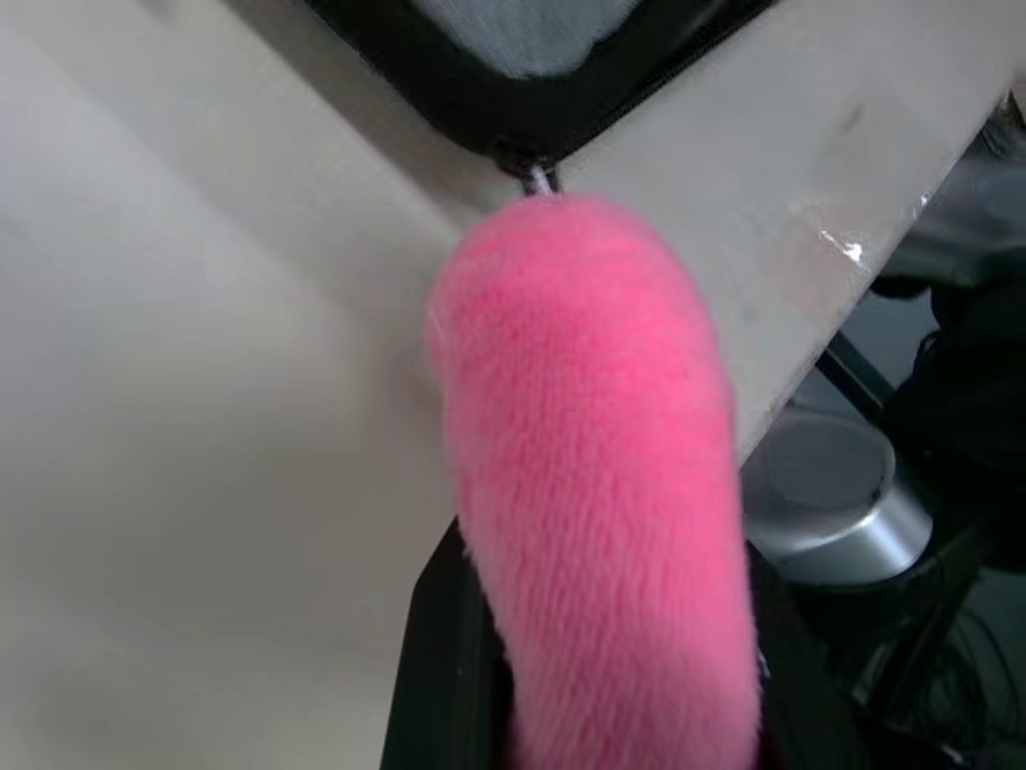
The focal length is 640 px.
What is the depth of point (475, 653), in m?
0.058
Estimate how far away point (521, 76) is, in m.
0.102
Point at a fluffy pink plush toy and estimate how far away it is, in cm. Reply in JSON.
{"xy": [589, 425], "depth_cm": 5.7}
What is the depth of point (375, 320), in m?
0.112
